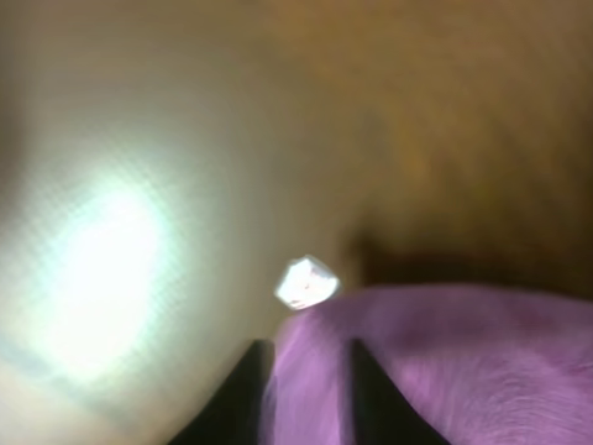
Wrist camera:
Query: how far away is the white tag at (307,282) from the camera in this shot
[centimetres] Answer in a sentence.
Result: From the lens, the white tag at (307,282) is about 18.9 cm away.
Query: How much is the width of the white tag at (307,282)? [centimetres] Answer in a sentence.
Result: To grasp the white tag at (307,282), the gripper must open about 2.7 cm.
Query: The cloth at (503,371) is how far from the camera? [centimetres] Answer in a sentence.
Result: Along the camera's viewing axis, the cloth at (503,371) is 17.7 cm out.
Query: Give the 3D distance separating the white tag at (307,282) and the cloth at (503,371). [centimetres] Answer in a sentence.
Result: The actual distance between the white tag at (307,282) and the cloth at (503,371) is close to 9.6 cm.
